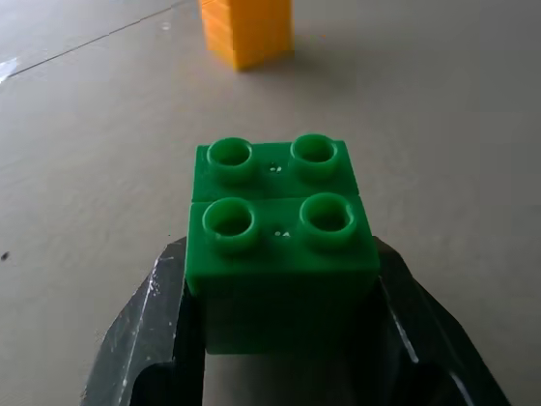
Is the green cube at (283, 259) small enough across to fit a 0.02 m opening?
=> nope
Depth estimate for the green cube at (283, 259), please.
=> 6 cm
